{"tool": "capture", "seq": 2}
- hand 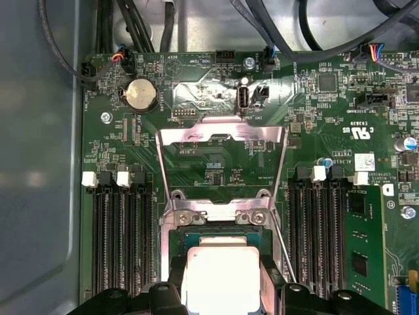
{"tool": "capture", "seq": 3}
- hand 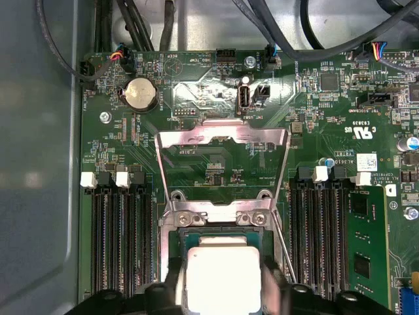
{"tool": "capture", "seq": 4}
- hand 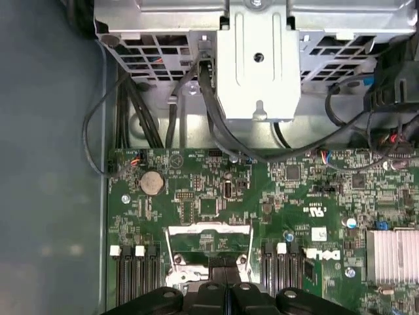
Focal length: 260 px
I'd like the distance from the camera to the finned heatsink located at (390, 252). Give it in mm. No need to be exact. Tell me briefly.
215 millimetres, roughly.
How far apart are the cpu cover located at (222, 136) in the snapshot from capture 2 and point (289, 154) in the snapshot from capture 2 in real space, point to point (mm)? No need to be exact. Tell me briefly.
roughly 44 millimetres
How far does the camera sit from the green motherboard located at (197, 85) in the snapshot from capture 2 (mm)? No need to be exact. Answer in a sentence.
I'd estimate 172 millimetres.
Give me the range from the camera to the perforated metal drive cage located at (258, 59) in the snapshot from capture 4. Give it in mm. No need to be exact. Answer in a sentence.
I'd estimate 152 millimetres.
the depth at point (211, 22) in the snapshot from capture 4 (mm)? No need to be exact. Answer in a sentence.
It's about 153 millimetres away.
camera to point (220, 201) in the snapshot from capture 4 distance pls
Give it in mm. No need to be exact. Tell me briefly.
Around 227 millimetres.
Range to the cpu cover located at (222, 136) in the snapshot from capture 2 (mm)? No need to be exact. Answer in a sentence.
That's 170 millimetres.
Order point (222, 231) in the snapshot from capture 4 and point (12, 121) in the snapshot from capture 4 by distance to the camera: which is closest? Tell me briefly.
Point (12, 121) in the snapshot from capture 4, I think.
